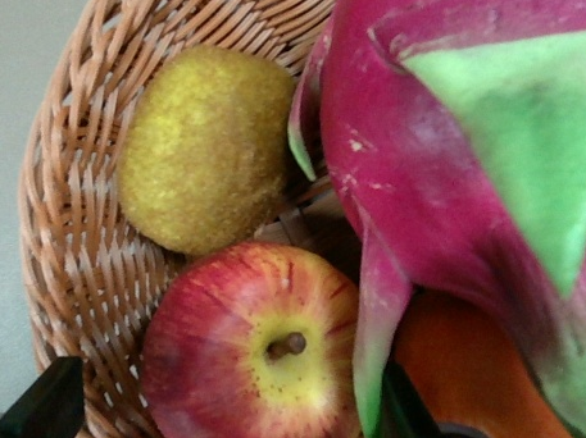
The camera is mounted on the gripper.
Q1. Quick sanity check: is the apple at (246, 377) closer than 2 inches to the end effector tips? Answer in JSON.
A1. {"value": true}

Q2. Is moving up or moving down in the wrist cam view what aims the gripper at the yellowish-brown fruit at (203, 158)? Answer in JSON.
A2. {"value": "up"}

